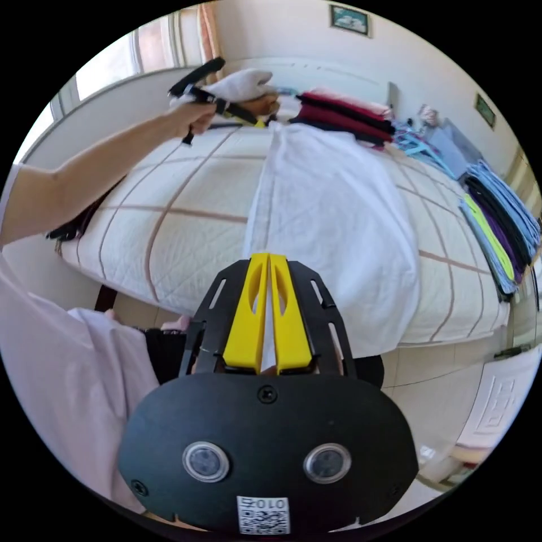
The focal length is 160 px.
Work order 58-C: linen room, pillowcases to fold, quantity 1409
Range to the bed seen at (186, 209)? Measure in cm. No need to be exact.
24
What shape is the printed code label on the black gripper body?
The label is roughly square.
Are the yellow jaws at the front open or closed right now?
Closed, or very nearly so
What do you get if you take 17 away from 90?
73
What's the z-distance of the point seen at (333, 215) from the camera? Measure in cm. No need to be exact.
21
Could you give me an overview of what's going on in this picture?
Someone in a bedroom is standing beside a bed with a quilted white cover marked with brown lines, and a white cloth is spread across it. Stacks of folded clothes sit on the far and right sides of the bed. A black and yellow gripper is in the foreground, and the person's arm reaches out with another similar-looking tool.
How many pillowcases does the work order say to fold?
1409 pillowcases
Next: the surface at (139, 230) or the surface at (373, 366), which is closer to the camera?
surface at (373, 366)
